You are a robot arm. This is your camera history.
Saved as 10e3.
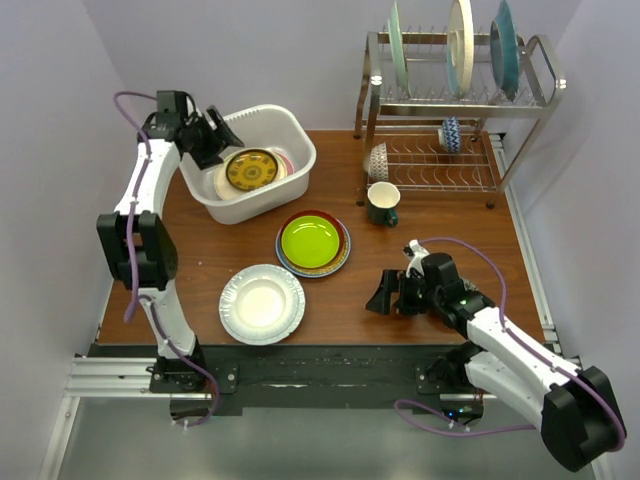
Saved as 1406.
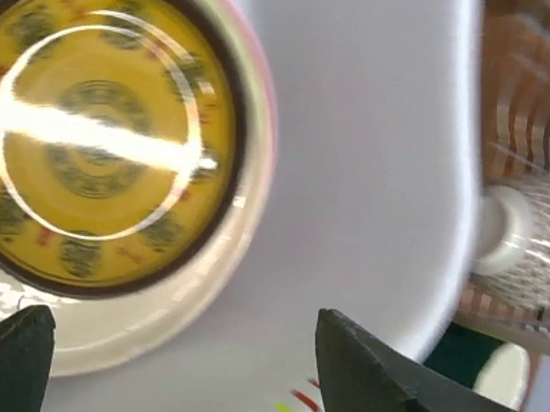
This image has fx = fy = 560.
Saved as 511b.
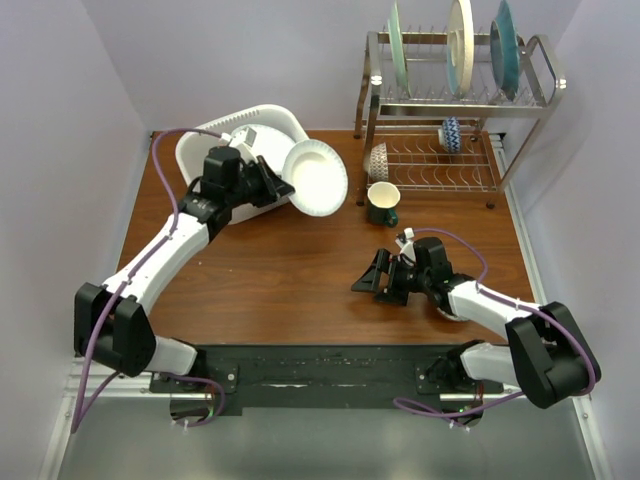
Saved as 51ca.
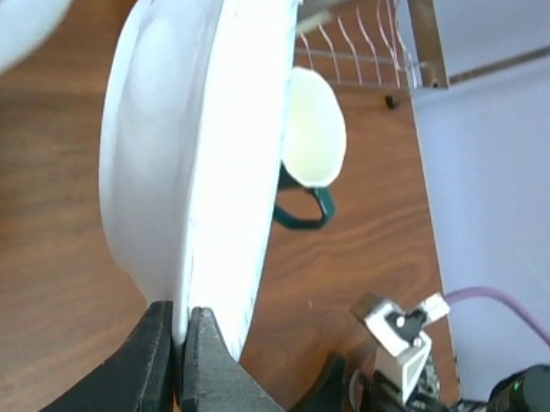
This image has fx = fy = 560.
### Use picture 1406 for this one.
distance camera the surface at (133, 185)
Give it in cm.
26.5

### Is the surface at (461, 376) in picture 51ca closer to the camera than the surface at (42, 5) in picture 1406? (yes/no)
No

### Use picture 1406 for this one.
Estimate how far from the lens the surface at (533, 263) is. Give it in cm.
44.3

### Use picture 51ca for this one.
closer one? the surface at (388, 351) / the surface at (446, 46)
surface at (388, 351)

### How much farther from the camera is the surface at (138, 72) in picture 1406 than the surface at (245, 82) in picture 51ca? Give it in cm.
6.3

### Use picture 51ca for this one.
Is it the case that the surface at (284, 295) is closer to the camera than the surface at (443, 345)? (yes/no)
Yes

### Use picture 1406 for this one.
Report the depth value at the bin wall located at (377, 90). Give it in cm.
31.5

